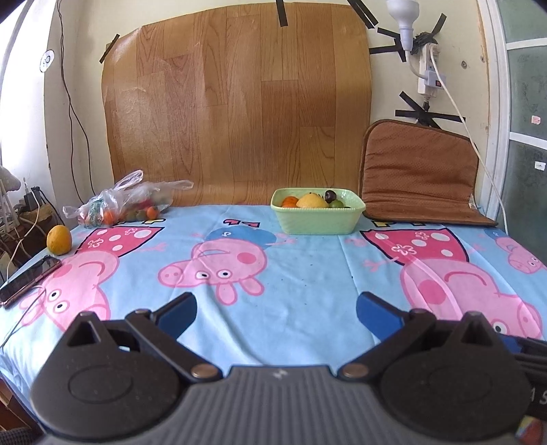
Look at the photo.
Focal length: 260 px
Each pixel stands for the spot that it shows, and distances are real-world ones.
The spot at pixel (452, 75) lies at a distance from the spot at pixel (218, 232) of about 73.1 centimetres.
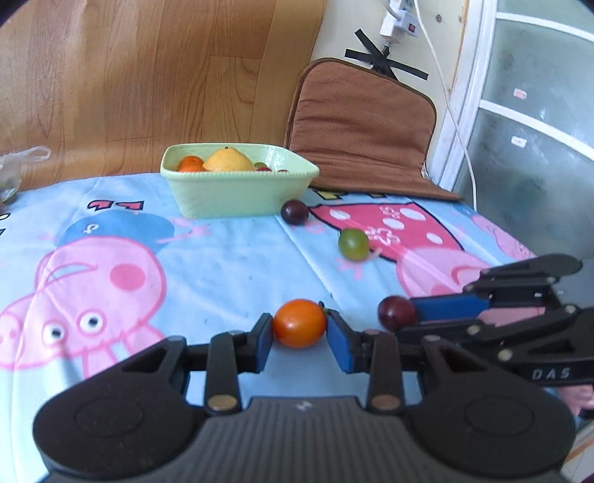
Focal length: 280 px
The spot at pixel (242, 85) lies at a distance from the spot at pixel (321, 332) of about 42.9 centimetres.
